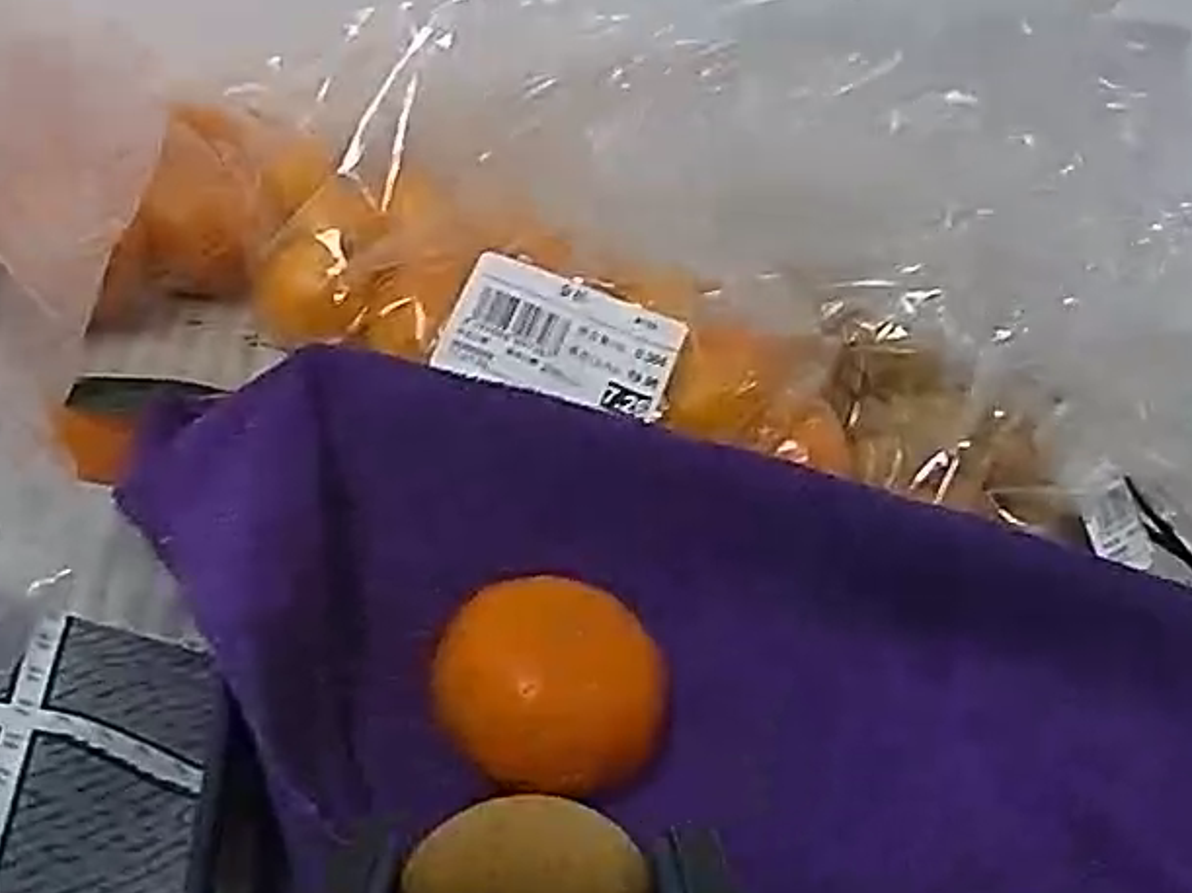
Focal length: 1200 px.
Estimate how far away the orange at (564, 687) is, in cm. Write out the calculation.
Real size ≈ 4.1 cm
Edges: (430, 687), (668, 687)
Size in the image = 668 - 430 = 238 px
Depth = focal length * real size / size in the image = 1200 * 4.1 / 238 = 20.7 cm
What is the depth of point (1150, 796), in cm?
27.2
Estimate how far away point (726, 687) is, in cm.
25.0
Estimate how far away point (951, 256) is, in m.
0.358
